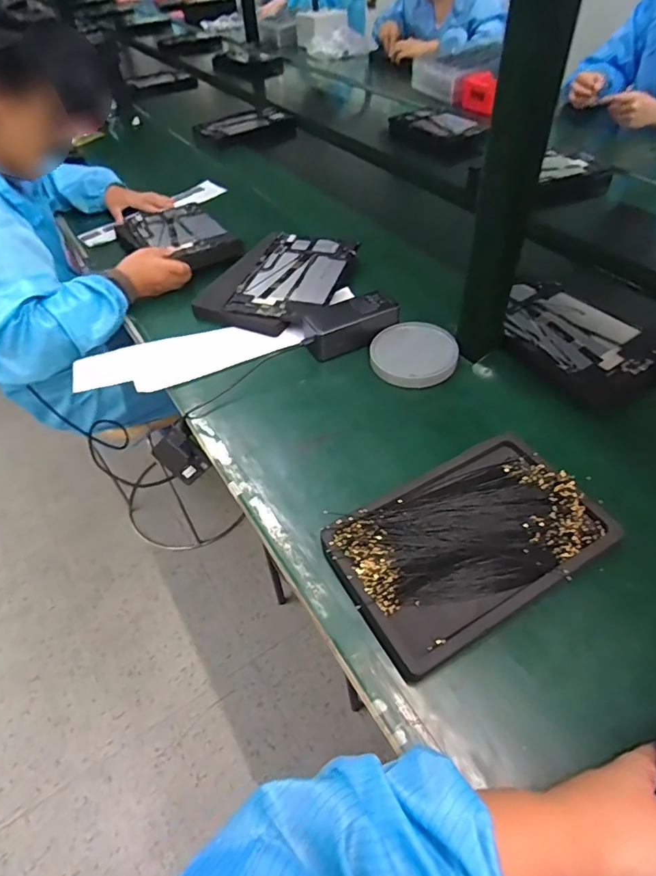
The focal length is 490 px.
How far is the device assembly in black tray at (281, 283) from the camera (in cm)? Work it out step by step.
Edge pixels: (194, 314), (357, 244)
True span ~ 28.5 cm
Span in the image = sqrt((357 - 194)**2 + (314 - 244)**2) = 177 px
Depth = focal length * true span / span in the image = 490 * 28.5 / 177 = 78.9 cm
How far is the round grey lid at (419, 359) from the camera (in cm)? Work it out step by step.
Edge pixels: (368, 354), (459, 354)
True span ~ 11.9 cm
Span in the image = 459 - 368 = 91 px
Depth = focal length * true span / span in the image = 490 * 11.9 / 91 = 64.1 cm
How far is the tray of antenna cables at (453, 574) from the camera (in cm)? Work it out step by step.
Edge pixels: (365, 620), (573, 476)
True span ~ 24.2 cm
Span in the image = sqrt((573 - 365)**2 + (620 - 476)**2) = 253 px
Depth = focal length * true span / span in the image = 490 * 24.2 / 253 = 46.9 cm
